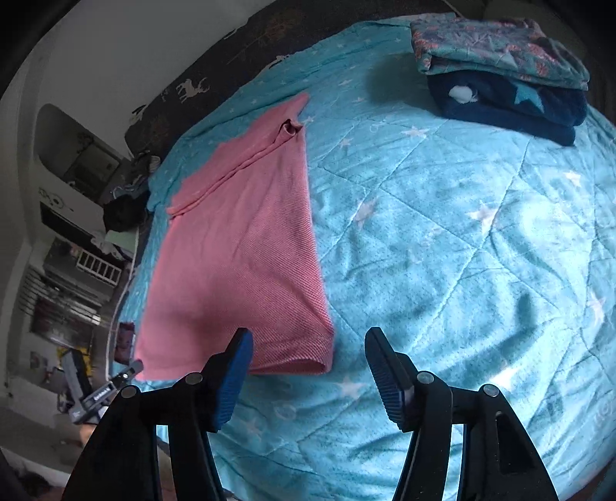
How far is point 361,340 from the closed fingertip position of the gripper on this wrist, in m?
0.036

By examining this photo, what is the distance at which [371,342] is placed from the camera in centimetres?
10.3

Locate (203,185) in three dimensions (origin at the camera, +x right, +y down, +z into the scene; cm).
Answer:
(-21.2, -17.1, 41.5)

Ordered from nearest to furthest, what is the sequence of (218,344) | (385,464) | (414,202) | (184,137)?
(385,464)
(414,202)
(218,344)
(184,137)

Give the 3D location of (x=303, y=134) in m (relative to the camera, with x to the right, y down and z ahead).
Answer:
(-0.010, -0.193, 0.295)

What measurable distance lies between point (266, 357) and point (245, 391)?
4.0 cm

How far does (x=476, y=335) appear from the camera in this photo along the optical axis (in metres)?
0.108

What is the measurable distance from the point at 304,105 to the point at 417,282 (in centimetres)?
40.1

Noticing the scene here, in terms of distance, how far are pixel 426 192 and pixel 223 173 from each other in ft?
1.165

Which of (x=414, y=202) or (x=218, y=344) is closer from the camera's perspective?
(x=414, y=202)

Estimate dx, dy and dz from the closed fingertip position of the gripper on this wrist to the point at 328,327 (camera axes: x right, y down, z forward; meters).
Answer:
(0.012, 0.001, 0.030)

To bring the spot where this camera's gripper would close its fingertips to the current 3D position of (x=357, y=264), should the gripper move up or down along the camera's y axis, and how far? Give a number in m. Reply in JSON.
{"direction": "up", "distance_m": 0.042}

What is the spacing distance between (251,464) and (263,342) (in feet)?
0.339

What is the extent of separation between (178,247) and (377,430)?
40.6cm

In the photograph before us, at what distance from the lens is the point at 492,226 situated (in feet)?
0.414

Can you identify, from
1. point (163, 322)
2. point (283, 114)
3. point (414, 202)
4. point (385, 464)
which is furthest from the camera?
point (283, 114)

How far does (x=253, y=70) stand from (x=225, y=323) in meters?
1.081

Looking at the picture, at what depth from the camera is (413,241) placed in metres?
0.154

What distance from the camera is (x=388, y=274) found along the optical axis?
15.4cm

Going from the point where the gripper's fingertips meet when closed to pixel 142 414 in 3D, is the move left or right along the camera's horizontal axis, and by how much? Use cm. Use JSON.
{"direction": "left", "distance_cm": 5.7}

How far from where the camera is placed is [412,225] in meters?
0.159

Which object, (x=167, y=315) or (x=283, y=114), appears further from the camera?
(x=283, y=114)

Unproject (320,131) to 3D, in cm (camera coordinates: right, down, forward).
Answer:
(1.4, -19.3, 28.9)

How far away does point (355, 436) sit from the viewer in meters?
0.118

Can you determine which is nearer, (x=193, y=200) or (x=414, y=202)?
(x=414, y=202)

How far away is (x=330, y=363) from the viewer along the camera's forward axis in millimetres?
148

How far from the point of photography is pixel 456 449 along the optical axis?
8.4cm
